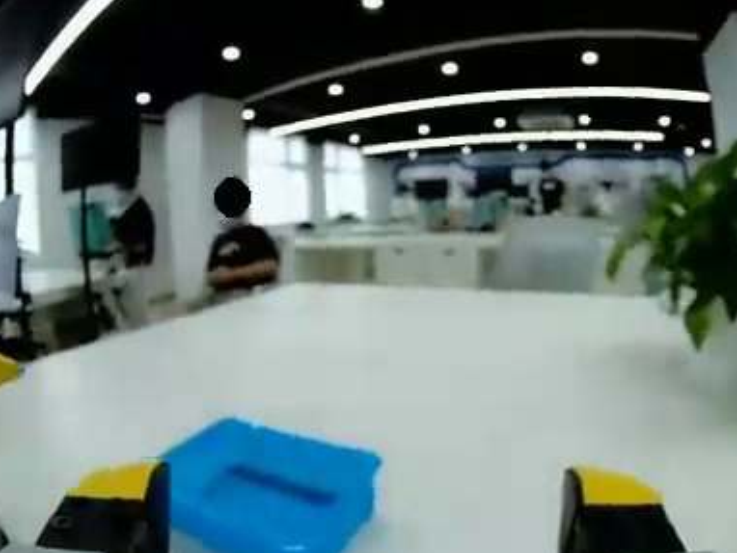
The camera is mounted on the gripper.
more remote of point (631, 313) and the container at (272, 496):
Point (631, 313).
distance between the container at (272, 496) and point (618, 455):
32.8 centimetres.
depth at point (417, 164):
489.9 centimetres.
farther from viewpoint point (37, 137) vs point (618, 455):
Point (37, 137).
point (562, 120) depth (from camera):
425.9 centimetres.
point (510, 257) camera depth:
158.6 centimetres.
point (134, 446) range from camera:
36.1 centimetres.
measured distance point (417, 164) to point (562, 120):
189.9 centimetres.
